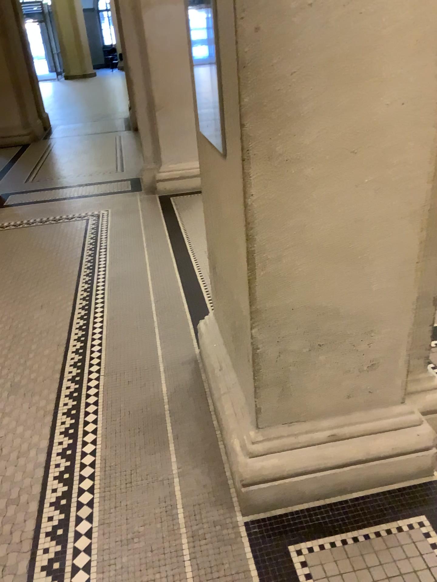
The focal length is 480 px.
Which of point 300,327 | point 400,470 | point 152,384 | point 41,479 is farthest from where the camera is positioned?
point 152,384

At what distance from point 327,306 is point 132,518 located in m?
1.02

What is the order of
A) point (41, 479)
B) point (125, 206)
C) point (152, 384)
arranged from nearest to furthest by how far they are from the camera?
point (41, 479) → point (152, 384) → point (125, 206)

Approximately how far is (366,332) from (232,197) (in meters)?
0.61

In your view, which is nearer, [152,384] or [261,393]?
[261,393]

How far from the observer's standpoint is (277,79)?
1.16m

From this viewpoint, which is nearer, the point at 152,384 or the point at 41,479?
the point at 41,479

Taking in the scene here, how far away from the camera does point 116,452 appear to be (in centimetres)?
200

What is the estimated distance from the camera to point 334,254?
1.41 metres

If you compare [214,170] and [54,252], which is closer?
[214,170]

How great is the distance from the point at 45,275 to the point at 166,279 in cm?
95

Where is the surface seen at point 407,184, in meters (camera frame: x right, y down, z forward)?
(0.53, -0.28, 1.35)

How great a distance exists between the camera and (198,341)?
104 inches

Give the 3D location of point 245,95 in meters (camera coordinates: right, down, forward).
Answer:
(0.07, -0.46, 1.17)

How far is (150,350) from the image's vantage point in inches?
104

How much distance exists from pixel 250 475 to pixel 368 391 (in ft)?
1.64

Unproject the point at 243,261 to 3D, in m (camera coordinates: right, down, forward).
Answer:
(0.07, -0.07, 1.37)

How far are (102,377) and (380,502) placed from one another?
141 cm

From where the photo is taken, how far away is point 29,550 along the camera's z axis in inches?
64.1

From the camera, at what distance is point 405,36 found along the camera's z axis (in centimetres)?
116

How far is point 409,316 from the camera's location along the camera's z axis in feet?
5.15

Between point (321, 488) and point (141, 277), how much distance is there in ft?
6.91

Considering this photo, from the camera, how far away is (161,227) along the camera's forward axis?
170 inches
